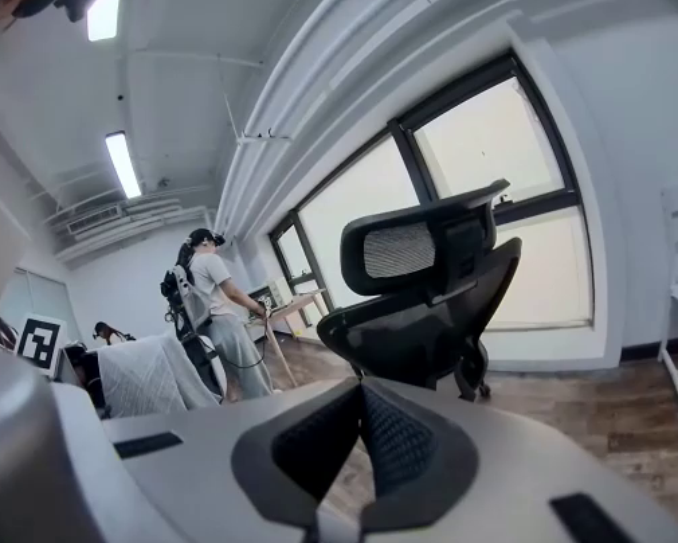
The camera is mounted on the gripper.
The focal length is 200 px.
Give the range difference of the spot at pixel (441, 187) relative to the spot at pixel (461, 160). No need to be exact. Measured from the camera, the spot at pixel (441, 187) sits behind the spot at pixel (461, 160) by 158 millimeters.
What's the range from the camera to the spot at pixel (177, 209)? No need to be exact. In camera coordinates, the spot at pixel (177, 209) has a depth of 2949 millimeters.
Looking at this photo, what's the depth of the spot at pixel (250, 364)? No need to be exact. In this image, the depth of the spot at pixel (250, 364) is roughly 1188 millimeters.
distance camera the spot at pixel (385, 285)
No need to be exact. From the lens, the spot at pixel (385, 285) is about 353 millimeters away.
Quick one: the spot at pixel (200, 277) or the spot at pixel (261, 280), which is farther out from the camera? Of the two, the spot at pixel (261, 280) and the spot at pixel (200, 277), the farther is the spot at pixel (261, 280).
